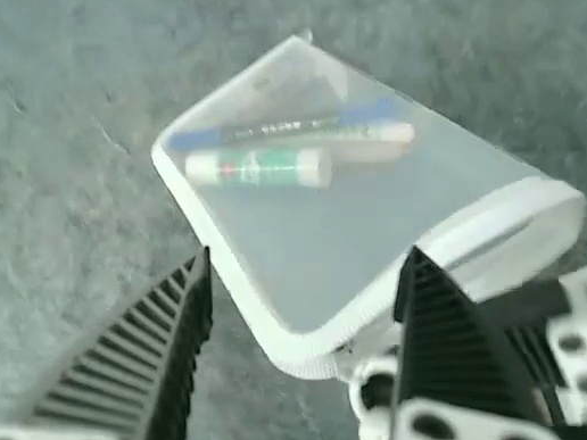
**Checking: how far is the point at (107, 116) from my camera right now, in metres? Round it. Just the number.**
0.34

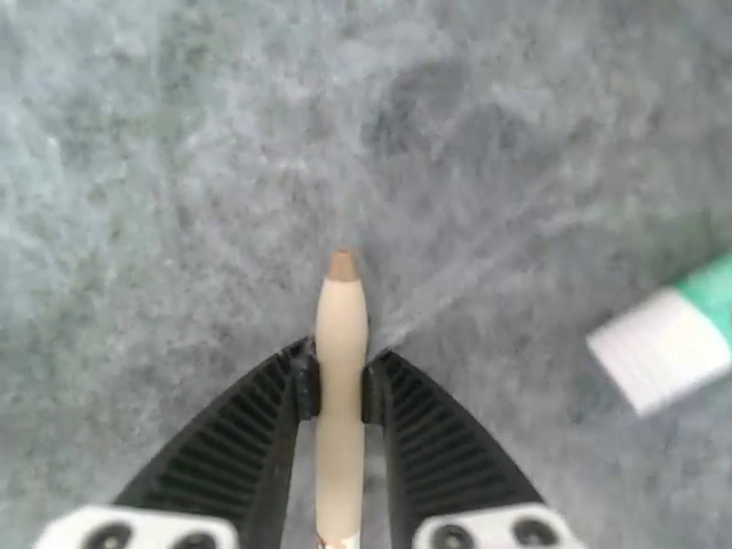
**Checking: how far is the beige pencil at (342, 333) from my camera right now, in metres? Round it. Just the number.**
0.12

